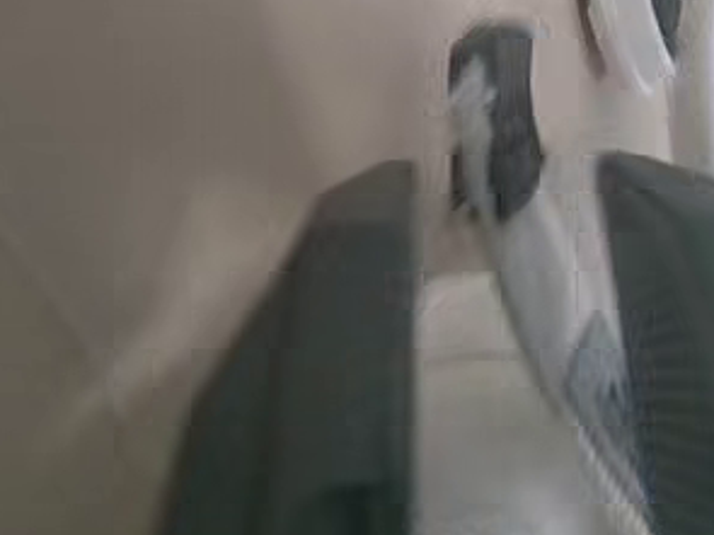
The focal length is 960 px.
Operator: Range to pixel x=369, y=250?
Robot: 7.9cm
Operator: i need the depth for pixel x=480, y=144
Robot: 9.0cm
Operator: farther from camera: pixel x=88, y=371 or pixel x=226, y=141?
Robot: pixel x=226, y=141
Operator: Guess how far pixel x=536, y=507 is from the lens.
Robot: 9.5cm
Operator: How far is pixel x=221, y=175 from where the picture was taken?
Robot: 10.0cm
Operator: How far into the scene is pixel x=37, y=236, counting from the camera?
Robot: 7.8cm
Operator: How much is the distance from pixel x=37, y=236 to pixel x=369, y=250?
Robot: 2.7cm
